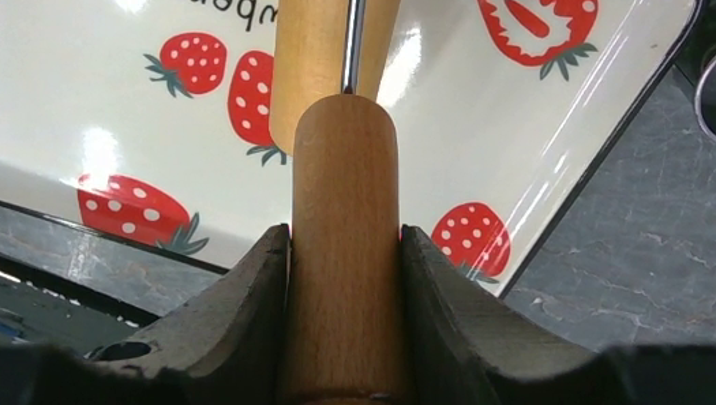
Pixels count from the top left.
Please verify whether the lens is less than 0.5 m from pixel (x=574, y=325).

yes

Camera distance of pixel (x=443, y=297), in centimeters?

9.7 cm

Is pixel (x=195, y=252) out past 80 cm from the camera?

no

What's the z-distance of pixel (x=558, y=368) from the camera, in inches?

2.5 in

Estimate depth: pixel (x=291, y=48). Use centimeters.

18.8 cm

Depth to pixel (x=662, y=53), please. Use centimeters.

26.1 cm

